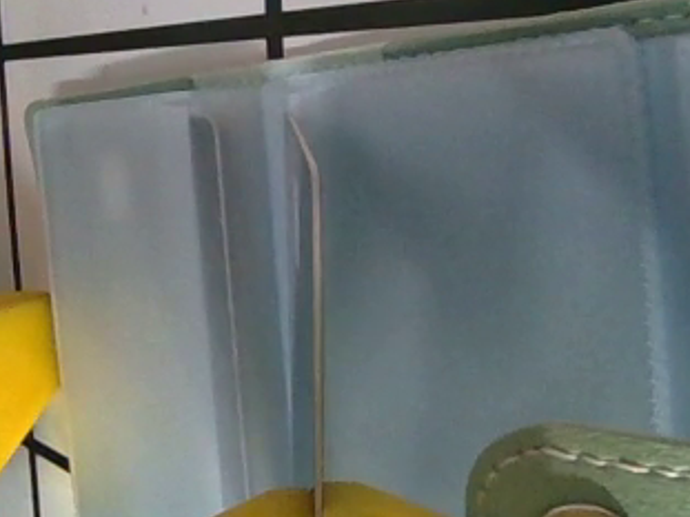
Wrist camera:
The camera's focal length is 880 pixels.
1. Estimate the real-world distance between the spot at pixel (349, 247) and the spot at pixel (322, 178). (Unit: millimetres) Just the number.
10
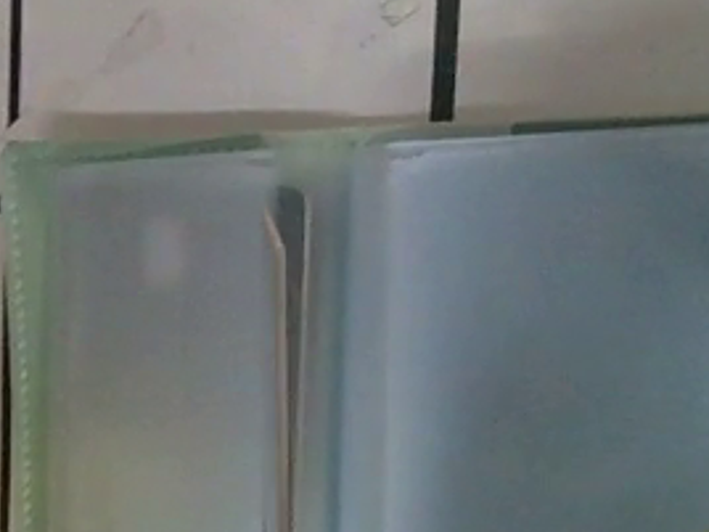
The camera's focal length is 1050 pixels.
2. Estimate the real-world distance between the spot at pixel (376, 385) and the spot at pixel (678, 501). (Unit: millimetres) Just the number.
44
